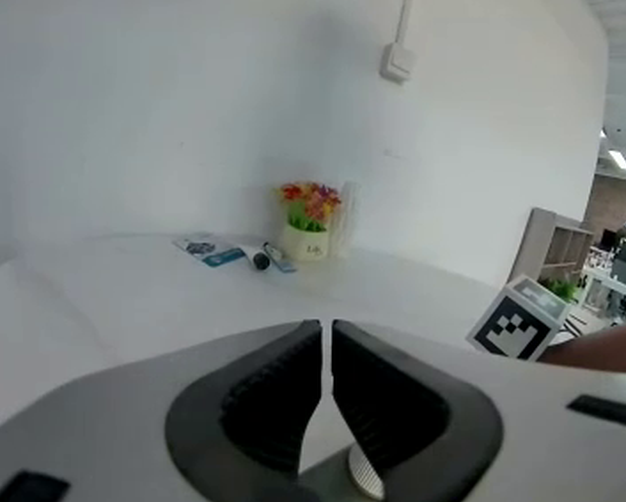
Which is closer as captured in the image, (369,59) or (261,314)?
(261,314)

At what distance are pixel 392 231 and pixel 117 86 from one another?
87.7 cm

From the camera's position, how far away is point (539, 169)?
40.62 inches

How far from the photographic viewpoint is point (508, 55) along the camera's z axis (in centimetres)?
72.8

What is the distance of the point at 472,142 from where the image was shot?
0.83 metres

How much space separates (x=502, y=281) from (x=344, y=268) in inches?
41.53

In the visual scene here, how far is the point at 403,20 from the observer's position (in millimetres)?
572

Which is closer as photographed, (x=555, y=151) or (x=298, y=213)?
(x=298, y=213)

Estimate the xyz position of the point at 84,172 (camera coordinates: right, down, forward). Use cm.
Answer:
(-55.8, -16.0, 52.0)

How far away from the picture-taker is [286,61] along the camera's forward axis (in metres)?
0.55

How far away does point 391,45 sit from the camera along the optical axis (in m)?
0.58

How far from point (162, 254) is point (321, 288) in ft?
1.11

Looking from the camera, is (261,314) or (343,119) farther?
(343,119)

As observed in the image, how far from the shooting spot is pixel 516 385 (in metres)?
0.06

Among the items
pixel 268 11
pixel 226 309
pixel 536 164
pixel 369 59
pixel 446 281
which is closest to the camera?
pixel 226 309

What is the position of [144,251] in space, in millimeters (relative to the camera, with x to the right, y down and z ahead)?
(-348, 12, 514)

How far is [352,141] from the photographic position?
2.271 ft

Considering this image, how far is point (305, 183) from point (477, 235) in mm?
796

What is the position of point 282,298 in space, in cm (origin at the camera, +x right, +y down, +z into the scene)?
(-5.6, 9.0, 50.8)

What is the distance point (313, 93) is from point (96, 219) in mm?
644

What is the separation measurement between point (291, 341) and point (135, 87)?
0.68m

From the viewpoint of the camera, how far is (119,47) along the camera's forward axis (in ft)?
1.39

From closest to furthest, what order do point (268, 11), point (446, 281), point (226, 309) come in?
1. point (226, 309)
2. point (268, 11)
3. point (446, 281)
